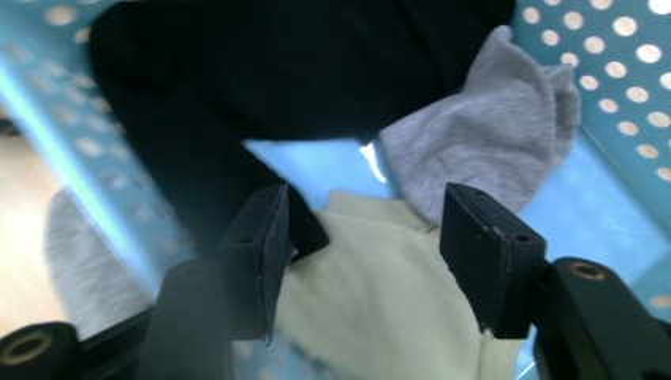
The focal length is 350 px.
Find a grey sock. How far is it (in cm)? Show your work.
Pixel: (488, 138)
Edges: (412, 205), (567, 65)
Size in pixels = √((567 − 412)² + (205 − 65)²) = 209 px
Actual size ≈ 10.1 cm
Distance = focal length × actual size ÷ size in pixels = 350 × 10.1 ÷ 209 = 16.9 cm
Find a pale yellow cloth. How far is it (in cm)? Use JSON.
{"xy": [374, 309], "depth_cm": 17.7}
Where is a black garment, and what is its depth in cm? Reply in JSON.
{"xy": [222, 72], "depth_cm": 18.6}
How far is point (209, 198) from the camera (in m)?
0.160
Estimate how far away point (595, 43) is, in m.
0.160
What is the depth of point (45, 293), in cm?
18.8
